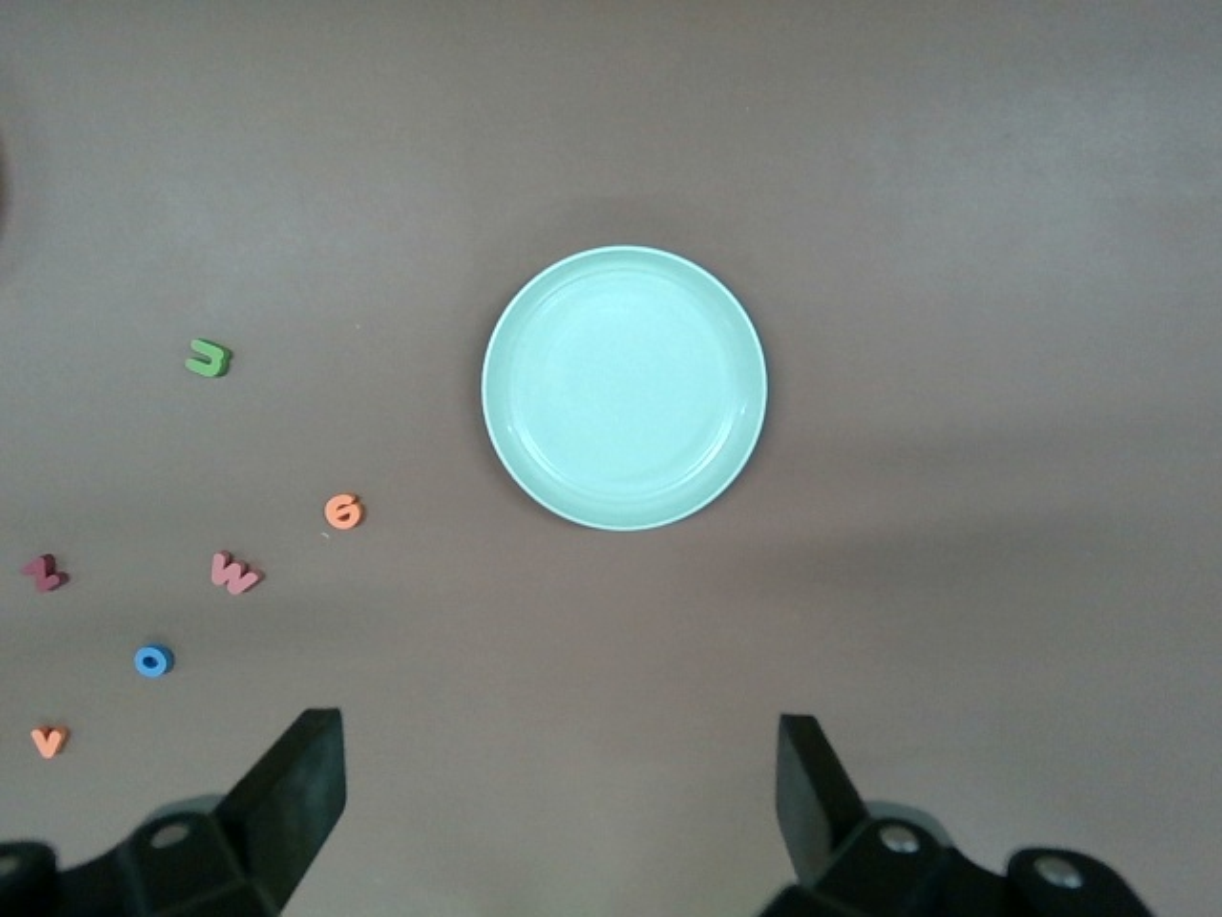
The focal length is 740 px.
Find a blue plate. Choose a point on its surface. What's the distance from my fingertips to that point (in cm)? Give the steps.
Where the fingertips would meet: pixel (567, 730), depth ≈ 16.4 cm
Blue plate: pixel (625, 381), depth ≈ 53.4 cm
Forward = object depth - fingertip depth = 53.4 - 16.4 = 37.0 cm
Right of the fingertips ≈ 1.8 cm
Down from the fingertips ≈ -11.8 cm
Total distance = √(forward² + right² + down²) = √(37.0² + 1.8² + (-11.8)²) = 38.9 cm
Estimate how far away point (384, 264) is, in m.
0.521
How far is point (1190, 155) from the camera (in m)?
0.508
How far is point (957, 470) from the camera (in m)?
0.552
